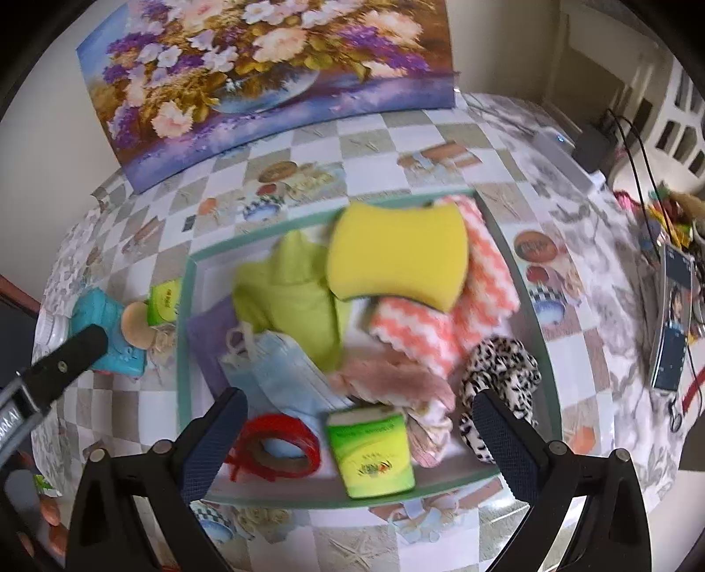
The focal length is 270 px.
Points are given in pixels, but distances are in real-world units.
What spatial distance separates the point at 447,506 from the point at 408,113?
47.2 cm

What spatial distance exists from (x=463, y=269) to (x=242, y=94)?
393 mm

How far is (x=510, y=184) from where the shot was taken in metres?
0.254

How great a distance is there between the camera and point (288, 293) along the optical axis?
19.9cm

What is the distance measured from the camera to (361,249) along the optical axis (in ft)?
0.612

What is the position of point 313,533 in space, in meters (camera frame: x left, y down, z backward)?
(0.035, 0.183, -0.163)

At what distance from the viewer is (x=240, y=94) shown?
0.906ft

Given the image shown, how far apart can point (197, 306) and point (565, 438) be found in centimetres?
36.6

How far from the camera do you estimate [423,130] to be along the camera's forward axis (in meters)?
0.299

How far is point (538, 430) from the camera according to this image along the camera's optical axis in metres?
0.164

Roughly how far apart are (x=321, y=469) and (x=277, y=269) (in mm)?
164

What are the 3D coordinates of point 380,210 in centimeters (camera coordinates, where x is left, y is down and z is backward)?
(-1.7, -7.4, -19.1)

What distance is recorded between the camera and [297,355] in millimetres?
180

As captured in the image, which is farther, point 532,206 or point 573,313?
point 532,206

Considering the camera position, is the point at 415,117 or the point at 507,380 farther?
the point at 415,117

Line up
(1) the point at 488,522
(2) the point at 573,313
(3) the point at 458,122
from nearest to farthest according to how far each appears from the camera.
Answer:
(1) the point at 488,522 < (2) the point at 573,313 < (3) the point at 458,122

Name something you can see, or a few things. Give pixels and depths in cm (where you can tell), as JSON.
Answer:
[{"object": "red tape roll", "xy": [273, 449], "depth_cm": 17.0}, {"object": "blue face mask", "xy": [282, 379], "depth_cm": 17.0}, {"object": "phone", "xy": [672, 317]}, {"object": "leopard scrunchie", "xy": [498, 374], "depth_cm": 16.3}, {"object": "teal-rimmed tray", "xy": [184, 308], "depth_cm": 22.1}, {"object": "green tissue pack", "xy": [370, 453], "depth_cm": 15.0}]

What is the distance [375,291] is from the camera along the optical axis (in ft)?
0.629
